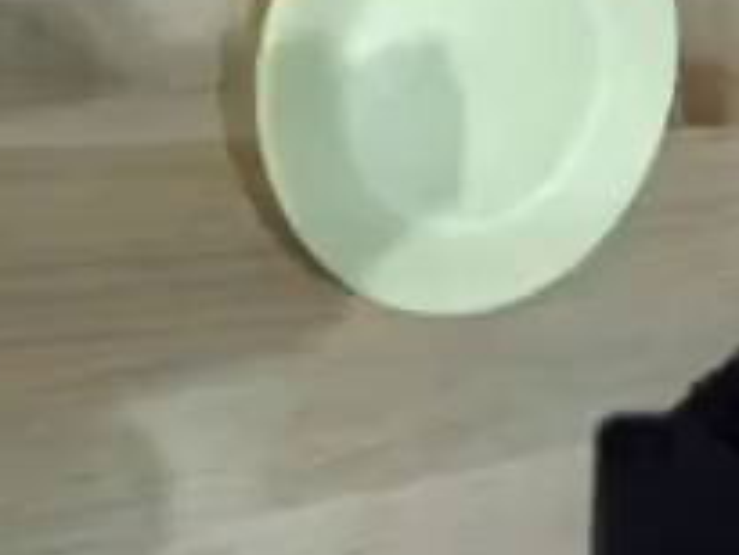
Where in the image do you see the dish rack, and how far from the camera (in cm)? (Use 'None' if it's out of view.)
None
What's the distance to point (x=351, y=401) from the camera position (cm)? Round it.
about 32cm
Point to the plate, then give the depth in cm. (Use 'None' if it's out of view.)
(x=466, y=63), 31cm
